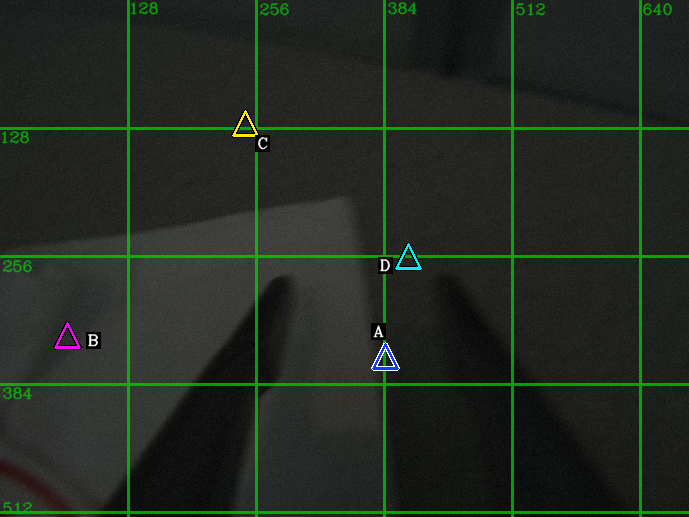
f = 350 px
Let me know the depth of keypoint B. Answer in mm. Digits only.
134
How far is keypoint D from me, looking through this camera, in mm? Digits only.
141
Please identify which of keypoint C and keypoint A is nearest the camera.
keypoint A
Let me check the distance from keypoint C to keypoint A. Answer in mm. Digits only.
126
